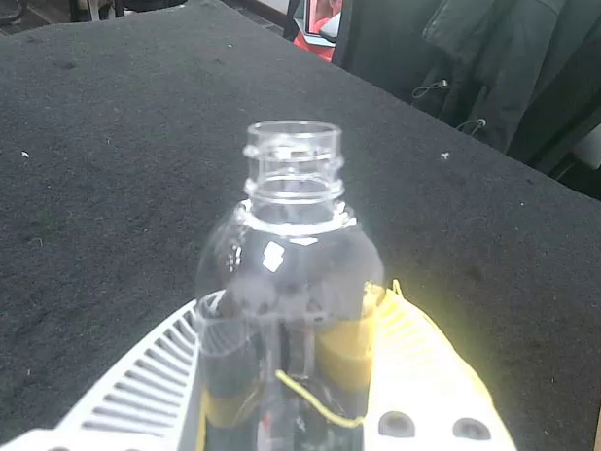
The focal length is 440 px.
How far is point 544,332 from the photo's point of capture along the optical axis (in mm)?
281

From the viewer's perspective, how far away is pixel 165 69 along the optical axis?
1.297ft

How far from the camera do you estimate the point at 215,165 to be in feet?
1.045

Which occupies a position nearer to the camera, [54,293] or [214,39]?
[54,293]

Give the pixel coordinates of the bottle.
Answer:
(282,260)

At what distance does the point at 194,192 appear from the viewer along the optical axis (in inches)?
11.61

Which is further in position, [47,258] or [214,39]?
[214,39]

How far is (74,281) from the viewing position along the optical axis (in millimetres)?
227

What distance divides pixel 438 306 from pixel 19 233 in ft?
0.809

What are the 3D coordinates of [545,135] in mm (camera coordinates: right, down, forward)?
(366, -135, 671)

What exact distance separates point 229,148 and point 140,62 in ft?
0.452

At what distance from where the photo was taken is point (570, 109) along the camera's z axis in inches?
24.85

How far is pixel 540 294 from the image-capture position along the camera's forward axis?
1.004 feet

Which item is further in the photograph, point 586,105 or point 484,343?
point 586,105

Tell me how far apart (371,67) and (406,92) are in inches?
3.45

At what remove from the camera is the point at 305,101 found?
1.338ft

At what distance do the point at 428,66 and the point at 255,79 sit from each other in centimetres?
31.0

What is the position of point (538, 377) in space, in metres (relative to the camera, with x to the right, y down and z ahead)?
(0.135, 0.086, 0.256)
